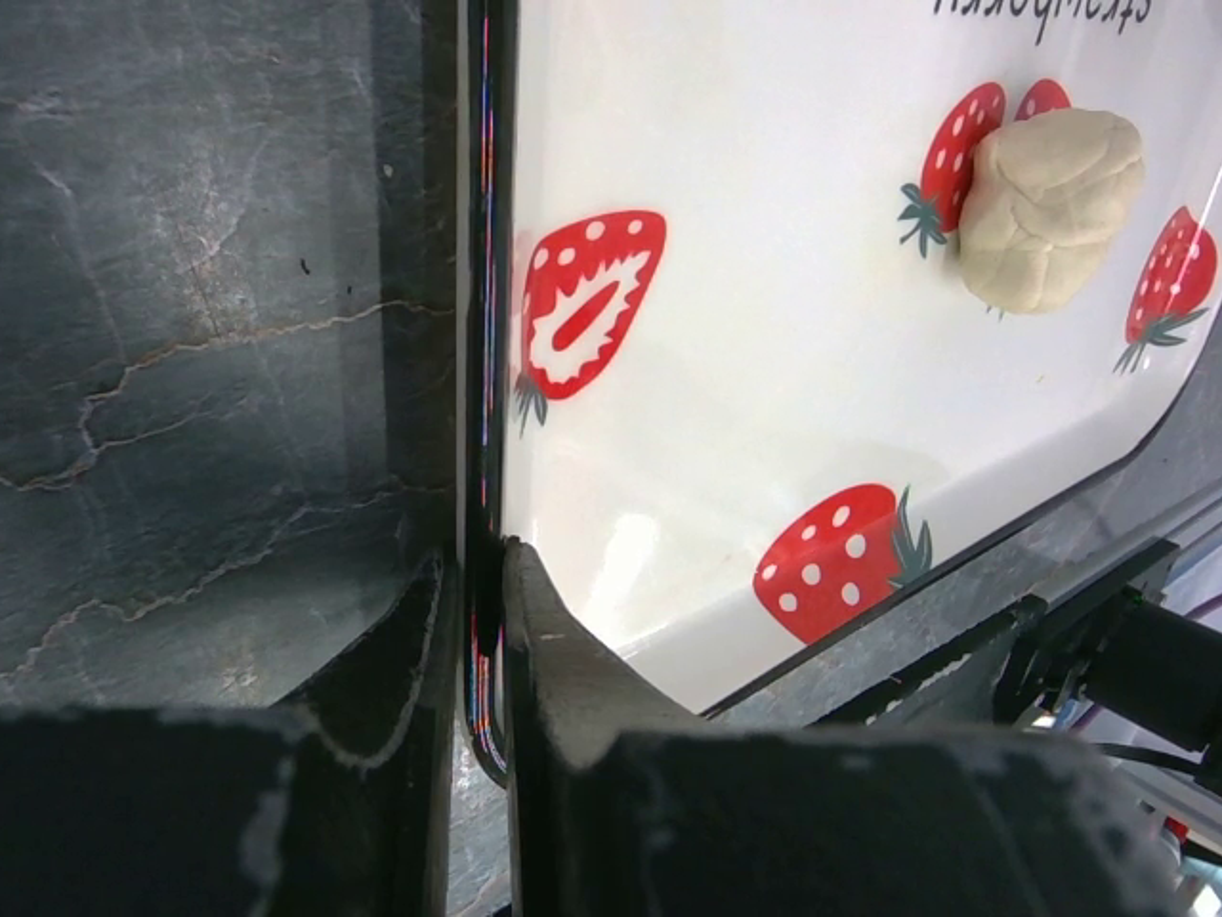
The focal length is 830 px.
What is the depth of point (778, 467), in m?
0.205
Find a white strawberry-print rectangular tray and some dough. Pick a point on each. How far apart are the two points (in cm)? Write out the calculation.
White strawberry-print rectangular tray: pixel (789, 425), depth: about 20.0 cm
Dough: pixel (1058, 170), depth: about 18.5 cm
Offset across the image: about 7.9 cm
Depth offset = 20.0 - 18.5 = 1.5 cm
Total distance = sqrt(offset across the image^2 + depth offset^2) = sqrt(7.9^2 + 1.5^2) = 8.0 cm
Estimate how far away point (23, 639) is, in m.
0.112
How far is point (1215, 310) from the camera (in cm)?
35.6
